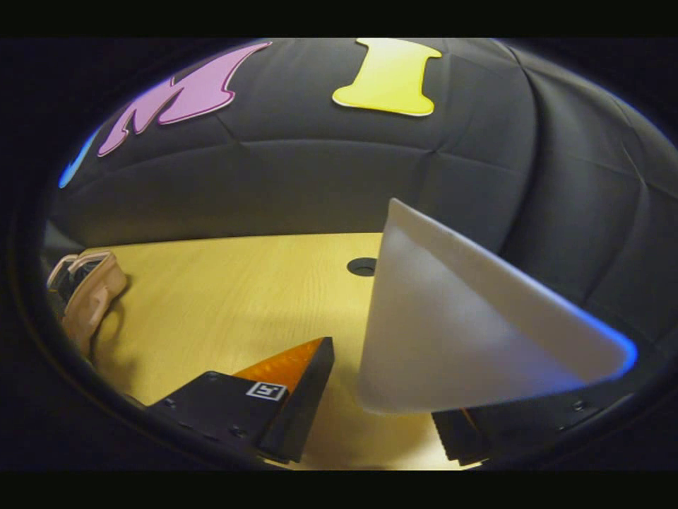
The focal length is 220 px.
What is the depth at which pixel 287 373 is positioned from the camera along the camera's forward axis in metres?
0.09

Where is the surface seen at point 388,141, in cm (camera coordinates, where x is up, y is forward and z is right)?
(20.9, 28.9, 6.9)

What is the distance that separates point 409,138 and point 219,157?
320 mm

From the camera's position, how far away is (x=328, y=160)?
0.31 meters

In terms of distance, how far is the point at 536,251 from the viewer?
14.35 inches

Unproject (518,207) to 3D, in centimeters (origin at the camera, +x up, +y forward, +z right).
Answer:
(15.2, 37.9, 44.1)

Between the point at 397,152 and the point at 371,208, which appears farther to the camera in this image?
the point at 371,208

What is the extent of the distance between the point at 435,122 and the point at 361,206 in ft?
0.74

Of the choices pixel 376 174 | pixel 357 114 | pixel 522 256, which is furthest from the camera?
pixel 522 256

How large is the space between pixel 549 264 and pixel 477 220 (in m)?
0.26

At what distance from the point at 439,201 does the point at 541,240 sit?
0.31m

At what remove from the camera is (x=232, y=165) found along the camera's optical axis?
0.963 feet

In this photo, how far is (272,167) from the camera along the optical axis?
309 mm

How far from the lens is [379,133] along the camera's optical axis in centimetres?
28.0

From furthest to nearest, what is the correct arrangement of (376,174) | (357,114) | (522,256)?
(522,256)
(376,174)
(357,114)

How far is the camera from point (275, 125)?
25.5cm

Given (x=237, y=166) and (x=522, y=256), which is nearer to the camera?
(x=237, y=166)

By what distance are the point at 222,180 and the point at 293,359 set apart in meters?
0.35

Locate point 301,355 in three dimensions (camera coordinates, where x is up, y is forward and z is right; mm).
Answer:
(-68, 115, -26)

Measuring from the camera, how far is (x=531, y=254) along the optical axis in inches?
15.01

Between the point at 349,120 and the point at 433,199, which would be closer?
the point at 349,120

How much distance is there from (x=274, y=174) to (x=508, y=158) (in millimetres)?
460

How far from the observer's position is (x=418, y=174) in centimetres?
33.0
